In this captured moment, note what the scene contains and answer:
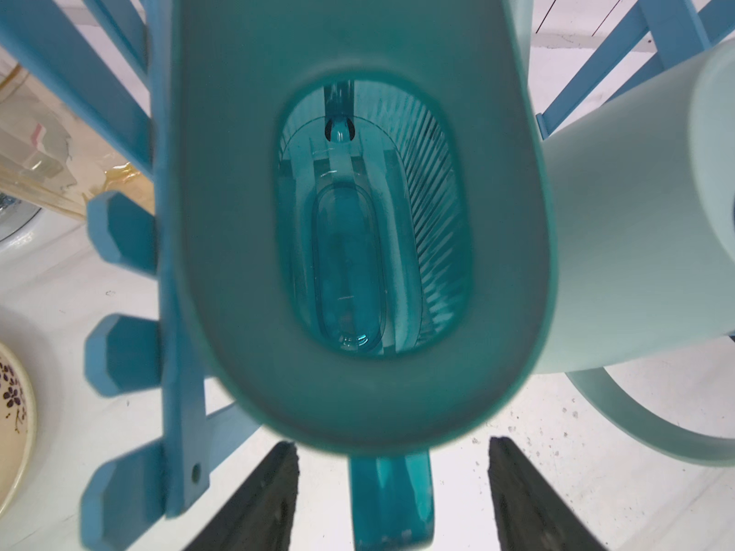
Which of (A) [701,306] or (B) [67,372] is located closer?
(A) [701,306]

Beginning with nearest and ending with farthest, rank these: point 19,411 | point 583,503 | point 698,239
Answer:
point 698,239 → point 19,411 → point 583,503

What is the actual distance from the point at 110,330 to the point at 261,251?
0.178ft

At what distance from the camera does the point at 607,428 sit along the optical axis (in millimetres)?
260

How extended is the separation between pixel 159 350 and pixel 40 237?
23.8cm

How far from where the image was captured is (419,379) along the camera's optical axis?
0.063m

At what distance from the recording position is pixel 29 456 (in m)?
0.206

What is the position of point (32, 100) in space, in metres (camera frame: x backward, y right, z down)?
(-0.129, -0.134, -0.066)

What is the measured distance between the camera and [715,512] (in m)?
0.257

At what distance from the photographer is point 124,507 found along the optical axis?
0.079 meters

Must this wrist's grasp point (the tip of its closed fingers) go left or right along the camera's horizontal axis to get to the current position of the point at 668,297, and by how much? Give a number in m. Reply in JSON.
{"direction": "right", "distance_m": 0.108}

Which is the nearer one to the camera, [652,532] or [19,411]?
[19,411]

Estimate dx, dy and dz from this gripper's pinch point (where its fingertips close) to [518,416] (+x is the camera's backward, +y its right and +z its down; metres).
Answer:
(-0.158, 0.123, 0.060)

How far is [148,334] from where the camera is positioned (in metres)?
0.094

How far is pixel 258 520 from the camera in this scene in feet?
0.240

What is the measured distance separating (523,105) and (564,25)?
1.339 ft

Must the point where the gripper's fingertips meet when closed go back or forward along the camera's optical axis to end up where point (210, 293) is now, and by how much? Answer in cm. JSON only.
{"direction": "back", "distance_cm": 3.7}

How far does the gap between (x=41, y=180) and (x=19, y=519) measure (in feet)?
0.678

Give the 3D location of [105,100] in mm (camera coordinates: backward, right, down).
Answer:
(-89, -73, -46)

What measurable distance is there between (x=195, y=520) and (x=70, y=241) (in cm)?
21.3

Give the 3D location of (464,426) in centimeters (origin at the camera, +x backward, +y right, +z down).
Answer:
(-6.0, 1.9, 2.8)

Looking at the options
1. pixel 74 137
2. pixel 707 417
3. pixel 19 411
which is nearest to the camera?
pixel 74 137

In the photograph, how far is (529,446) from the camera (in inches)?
9.85

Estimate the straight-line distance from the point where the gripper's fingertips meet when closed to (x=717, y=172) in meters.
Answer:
0.141

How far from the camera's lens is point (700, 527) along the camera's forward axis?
253mm

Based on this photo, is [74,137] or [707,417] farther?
[707,417]
